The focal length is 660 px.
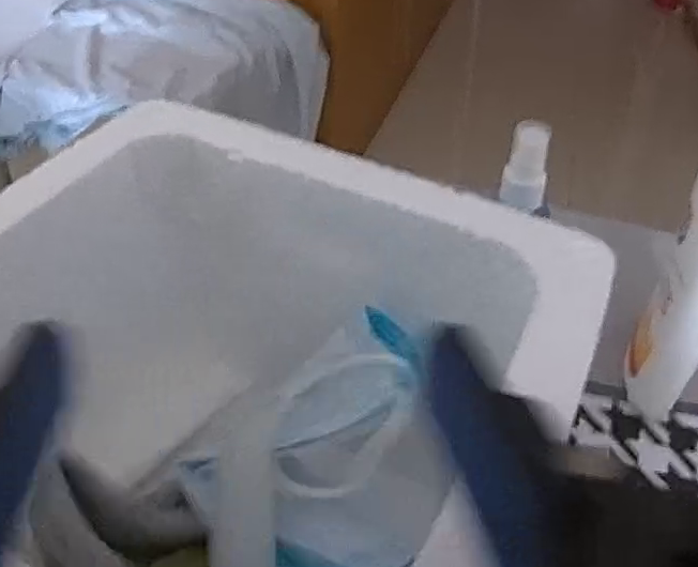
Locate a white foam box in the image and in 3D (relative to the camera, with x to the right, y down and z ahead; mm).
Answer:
[576, 272], at (65, -1, 179)

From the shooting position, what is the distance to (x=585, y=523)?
0.245ft

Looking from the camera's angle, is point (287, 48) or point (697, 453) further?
point (287, 48)

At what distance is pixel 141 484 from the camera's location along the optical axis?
24.7 cm

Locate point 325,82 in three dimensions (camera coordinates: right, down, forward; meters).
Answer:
(-0.046, -0.437, 1.392)

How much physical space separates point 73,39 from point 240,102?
0.39 meters

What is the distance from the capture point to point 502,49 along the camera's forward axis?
2.47m

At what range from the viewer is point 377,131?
1.97 meters

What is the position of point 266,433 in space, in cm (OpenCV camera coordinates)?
(-2.8, 5.4, 22.7)

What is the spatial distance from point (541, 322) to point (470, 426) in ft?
0.25

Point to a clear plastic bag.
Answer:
(330, 464)

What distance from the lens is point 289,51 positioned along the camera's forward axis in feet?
4.11

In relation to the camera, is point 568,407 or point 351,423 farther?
point 351,423

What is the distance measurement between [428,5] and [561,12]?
94.5 cm

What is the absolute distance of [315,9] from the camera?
1325 mm

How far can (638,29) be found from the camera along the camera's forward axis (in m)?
2.77

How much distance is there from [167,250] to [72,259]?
1.68 inches

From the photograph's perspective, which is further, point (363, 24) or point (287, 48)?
point (363, 24)

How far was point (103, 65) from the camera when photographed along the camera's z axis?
1.11 metres
